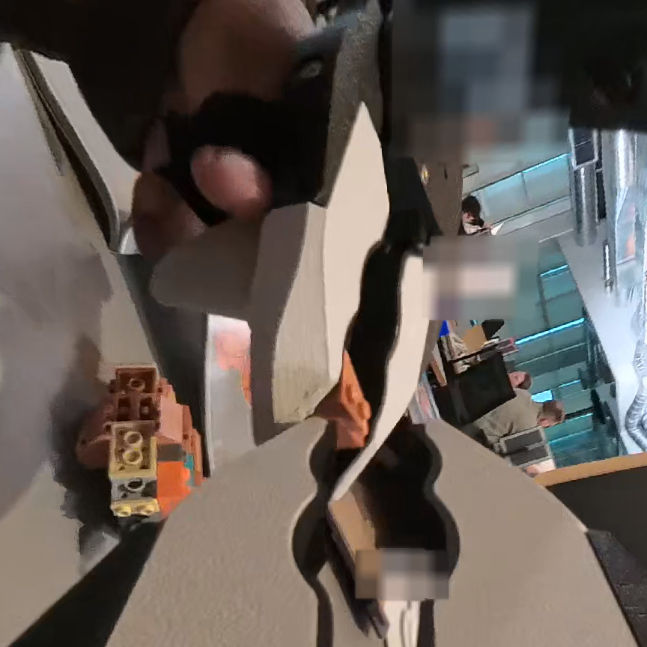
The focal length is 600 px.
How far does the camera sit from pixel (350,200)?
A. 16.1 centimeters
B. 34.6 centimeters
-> A.
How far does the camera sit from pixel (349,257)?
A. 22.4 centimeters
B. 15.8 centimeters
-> B.
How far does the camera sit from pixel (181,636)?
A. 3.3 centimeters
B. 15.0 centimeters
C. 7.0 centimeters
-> C.
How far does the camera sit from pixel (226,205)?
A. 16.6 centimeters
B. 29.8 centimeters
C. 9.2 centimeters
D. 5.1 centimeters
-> A.
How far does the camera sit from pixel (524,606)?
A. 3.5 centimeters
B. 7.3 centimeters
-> B.
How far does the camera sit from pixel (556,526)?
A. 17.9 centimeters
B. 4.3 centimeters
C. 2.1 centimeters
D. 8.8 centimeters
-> D.
